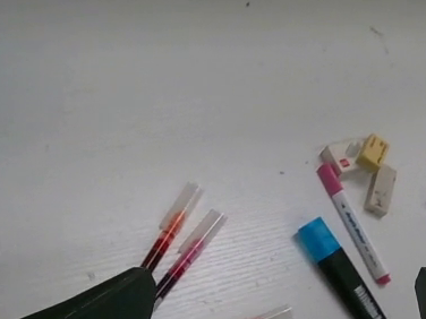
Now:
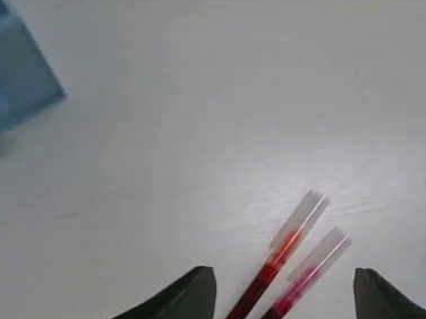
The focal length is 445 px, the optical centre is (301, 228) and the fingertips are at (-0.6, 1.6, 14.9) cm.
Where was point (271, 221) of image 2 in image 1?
[157, 207]
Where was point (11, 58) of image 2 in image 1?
out of view
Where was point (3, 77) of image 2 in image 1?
out of view
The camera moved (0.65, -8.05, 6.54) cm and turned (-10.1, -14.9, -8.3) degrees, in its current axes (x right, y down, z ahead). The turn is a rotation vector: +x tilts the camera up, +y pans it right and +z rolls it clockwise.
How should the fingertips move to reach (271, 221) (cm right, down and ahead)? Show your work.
Match in image 1: (157, 207)
Lens distortion: small
With the camera's turn undone = (157, 207) rotated by (10.1, 14.9, 8.3) degrees = (285, 118)
Shift in y = 118 - 221 = -103 px
Pixels from centre = 118 - 228 = -110 px
Depth = (focal length * move down - pixels from centre * move ahead) / shift = (445 * (-8.05) - (-110) * 6.54) / (-103) = (-3582.25 - (-719.4)) / (-103) = -2862.85 / (-103) = 27.8 cm
Right of the camera = (x - centre x) * depth / focal length = (271 - 301) * 27.8 / 445 = -1.9 cm
Down from the camera = (y - centre y) * depth / focal length = (221 - 228) * 27.8 / 445 = -0.4 cm
Offset = (right, down, depth) - fingertips = (-1.9, -0.4, 27.8) - (-0.6, 1.6, 14.9) = (-1.3, -2.0, 12.9) cm
Between the fingers? no
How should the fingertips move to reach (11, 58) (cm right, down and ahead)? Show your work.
Match in image 1: out of view, so can't triangulate
Estimated depth ≈ 21.0 cm
Right of the camera ≈ -13.9 cm
Down from the camera ≈ -8.1 cm
Offset = (right, down, depth) - fingertips = (-13.9, -8.1, 21.0) - (-0.6, 1.6, 14.9) = (-13.3, -9.7, 6.1) cm
Between the fingers? no
